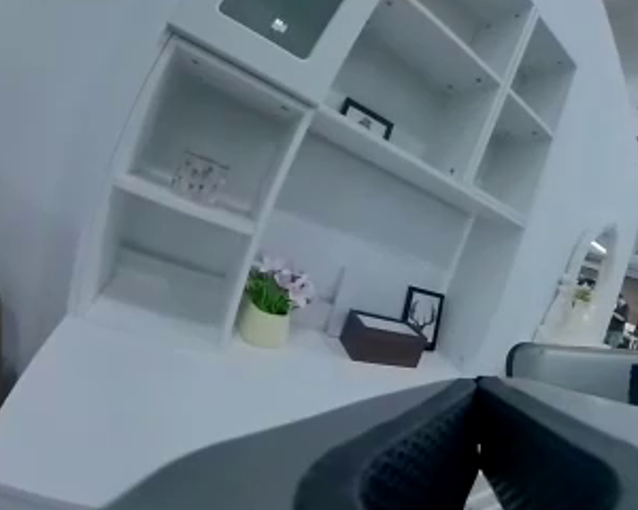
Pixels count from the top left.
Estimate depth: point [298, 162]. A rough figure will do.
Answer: 34 in
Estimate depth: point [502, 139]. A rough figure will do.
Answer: 37 in
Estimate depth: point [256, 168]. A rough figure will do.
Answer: 32 in
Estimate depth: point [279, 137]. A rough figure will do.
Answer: 32 in
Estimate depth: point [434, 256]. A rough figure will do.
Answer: 41 in
